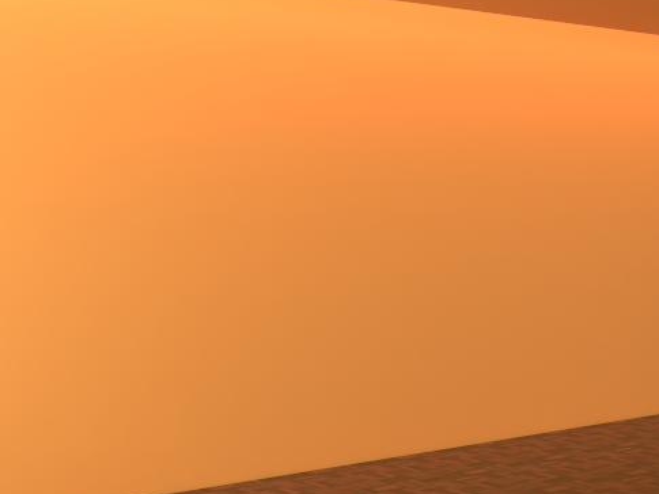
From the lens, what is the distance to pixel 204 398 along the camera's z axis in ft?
14.2

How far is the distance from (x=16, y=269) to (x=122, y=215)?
0.41m

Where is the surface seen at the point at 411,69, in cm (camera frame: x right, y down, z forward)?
(33, -71, 486)

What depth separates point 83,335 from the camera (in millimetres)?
4068

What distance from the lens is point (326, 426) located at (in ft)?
15.1

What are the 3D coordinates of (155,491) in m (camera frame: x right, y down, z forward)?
(-0.60, 0.86, 4.21)

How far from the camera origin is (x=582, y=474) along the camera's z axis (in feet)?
14.2

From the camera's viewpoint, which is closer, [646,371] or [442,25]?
[442,25]

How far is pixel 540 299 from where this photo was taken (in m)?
5.25

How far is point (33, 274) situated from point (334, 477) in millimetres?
1319

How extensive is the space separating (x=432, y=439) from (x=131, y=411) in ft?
4.43

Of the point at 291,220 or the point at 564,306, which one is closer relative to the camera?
the point at 291,220

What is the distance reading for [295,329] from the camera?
4.54 m

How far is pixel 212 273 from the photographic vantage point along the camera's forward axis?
4342 millimetres

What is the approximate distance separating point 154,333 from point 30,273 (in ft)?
1.58

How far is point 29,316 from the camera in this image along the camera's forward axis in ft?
13.0

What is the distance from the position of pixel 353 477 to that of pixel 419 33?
5.87ft

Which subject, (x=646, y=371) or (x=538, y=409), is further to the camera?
(x=646, y=371)

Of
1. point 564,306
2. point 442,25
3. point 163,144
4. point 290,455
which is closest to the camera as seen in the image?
point 163,144

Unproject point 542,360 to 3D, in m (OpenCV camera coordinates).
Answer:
(0.94, 0.50, 5.26)

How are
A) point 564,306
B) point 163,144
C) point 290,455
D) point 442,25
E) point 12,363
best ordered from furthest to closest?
point 564,306 → point 442,25 → point 290,455 → point 163,144 → point 12,363

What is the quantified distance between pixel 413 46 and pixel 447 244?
81cm

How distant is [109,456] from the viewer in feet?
13.5
